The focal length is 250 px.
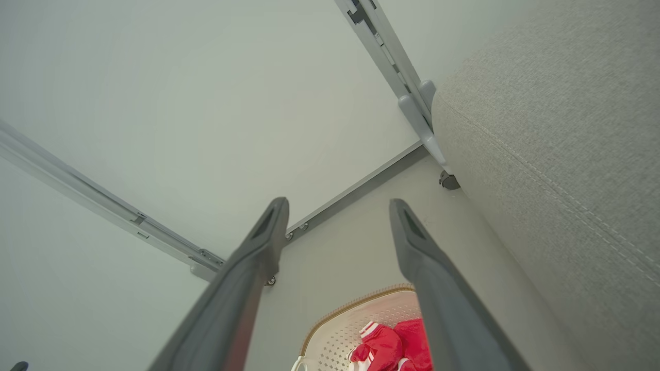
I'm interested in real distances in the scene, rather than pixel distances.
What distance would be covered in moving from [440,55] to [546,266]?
23.99 inches

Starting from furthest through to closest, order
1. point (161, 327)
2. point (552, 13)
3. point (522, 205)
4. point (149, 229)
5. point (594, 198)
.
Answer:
point (149, 229) > point (161, 327) > point (552, 13) > point (522, 205) > point (594, 198)

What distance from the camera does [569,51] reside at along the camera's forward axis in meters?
0.255

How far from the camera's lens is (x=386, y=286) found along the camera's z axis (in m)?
0.634

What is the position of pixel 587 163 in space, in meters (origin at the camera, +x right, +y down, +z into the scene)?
(0.205, -0.017, 0.193)

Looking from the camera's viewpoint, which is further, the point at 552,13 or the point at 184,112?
the point at 184,112

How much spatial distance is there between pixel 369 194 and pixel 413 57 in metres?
0.453

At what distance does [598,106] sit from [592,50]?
78mm

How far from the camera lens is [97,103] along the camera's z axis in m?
0.693

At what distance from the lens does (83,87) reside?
66.6 centimetres

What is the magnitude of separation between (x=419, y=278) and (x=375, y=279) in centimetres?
63.9

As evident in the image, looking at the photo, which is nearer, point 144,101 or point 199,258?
point 144,101

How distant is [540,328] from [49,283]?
1066 millimetres

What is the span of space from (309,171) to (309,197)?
10.9 centimetres

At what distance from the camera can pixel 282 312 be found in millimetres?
824

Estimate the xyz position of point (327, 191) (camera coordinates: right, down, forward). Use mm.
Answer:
(-6, 24, 903)

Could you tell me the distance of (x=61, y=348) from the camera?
558 millimetres

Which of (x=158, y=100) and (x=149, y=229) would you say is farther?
(x=149, y=229)

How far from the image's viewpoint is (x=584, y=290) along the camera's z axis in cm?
19.3

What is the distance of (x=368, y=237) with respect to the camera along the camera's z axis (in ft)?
2.559

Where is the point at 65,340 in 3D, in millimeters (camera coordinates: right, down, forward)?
(-637, 377, 570)

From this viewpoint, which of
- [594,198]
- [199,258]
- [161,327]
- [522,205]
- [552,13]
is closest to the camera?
[594,198]

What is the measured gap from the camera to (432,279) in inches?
2.84
